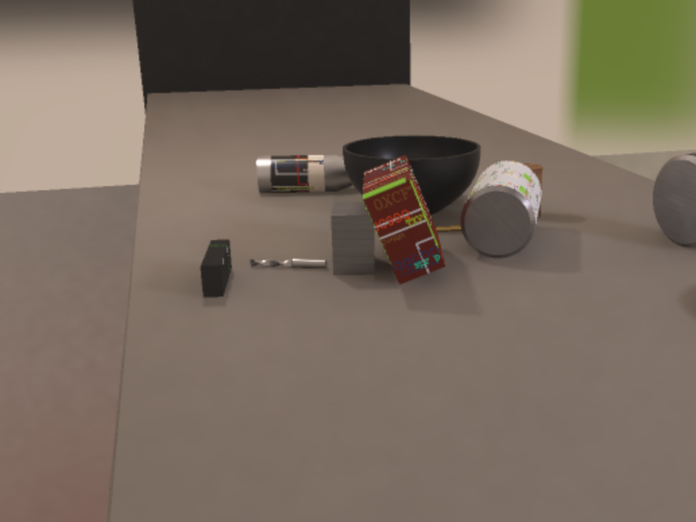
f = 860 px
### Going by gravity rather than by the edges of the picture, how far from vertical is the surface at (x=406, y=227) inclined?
approx. 0 degrees

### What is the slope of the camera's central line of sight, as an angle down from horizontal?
approx. 17 degrees

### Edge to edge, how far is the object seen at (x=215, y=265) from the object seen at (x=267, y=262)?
approx. 1.6 centimetres

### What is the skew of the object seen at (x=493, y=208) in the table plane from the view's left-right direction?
approx. 75 degrees

